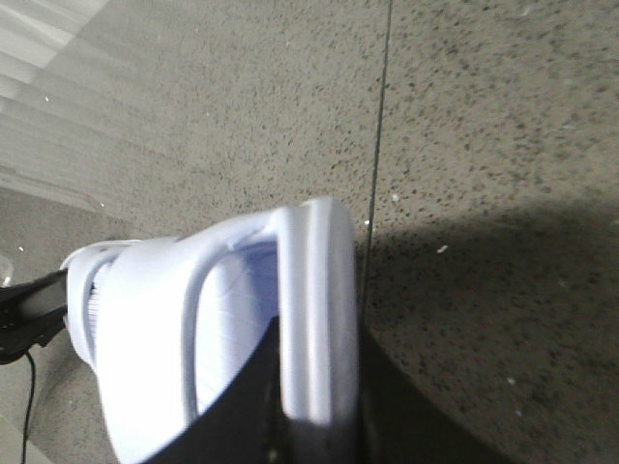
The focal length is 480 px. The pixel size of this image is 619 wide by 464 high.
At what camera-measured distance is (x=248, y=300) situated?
0.585 ft

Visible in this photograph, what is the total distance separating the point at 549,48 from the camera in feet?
0.695

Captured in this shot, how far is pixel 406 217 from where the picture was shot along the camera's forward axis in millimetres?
241

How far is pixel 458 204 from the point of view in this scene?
222 mm

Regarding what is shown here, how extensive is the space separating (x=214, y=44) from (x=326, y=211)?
0.394 meters

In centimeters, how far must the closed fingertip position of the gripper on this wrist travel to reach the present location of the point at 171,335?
7.9

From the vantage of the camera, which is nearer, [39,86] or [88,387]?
[88,387]

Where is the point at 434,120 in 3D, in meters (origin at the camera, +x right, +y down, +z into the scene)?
(0.066, -0.052, 0.246)

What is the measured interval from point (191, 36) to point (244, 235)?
1.429 feet

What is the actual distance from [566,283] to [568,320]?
0.014m

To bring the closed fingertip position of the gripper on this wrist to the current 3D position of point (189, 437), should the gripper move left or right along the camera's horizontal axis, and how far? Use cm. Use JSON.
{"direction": "left", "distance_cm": 2.0}

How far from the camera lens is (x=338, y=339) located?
0.092 meters

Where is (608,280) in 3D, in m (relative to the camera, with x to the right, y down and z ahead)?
(0.108, 0.021, 0.172)

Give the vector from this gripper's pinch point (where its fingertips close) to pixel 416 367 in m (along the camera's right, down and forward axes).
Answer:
(0.046, 0.034, 0.098)

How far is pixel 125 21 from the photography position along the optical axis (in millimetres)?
670

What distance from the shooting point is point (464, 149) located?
22.8 centimetres

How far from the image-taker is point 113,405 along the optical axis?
21.5 cm

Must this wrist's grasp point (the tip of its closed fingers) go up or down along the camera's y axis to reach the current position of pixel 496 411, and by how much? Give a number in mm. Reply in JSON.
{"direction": "down", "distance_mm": 42}

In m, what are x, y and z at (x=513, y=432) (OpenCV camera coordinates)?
(0.077, 0.079, 0.180)

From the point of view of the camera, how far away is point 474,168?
22.2cm

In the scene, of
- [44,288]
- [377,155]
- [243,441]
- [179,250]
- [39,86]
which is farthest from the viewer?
[39,86]

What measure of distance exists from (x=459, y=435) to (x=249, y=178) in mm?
298

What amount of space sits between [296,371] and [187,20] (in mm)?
508

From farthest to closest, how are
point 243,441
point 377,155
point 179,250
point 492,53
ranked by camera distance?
point 377,155
point 492,53
point 179,250
point 243,441

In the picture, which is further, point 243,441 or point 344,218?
point 344,218

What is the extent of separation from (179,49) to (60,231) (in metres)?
0.290

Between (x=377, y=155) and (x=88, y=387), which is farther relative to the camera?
(x=88, y=387)
